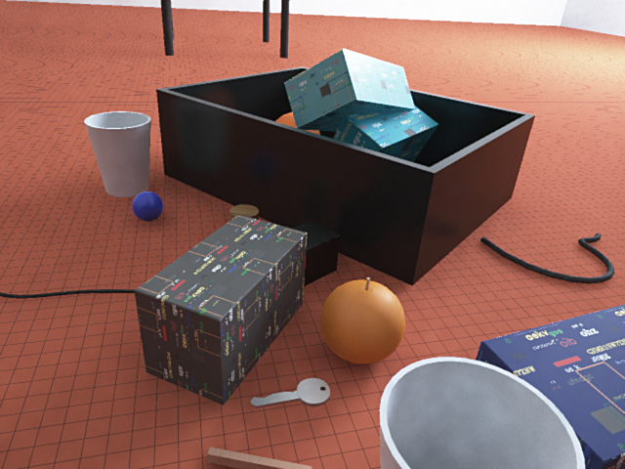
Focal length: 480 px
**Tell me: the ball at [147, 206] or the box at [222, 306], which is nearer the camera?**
Comparing the ball at [147, 206] and the box at [222, 306], the smaller distance from the camera belongs to the box.

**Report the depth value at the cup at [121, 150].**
The camera is separated from the cup at [121, 150] by 57.5cm.

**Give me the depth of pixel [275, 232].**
The distance between the lens and pixel [275, 232] is 39.7cm.

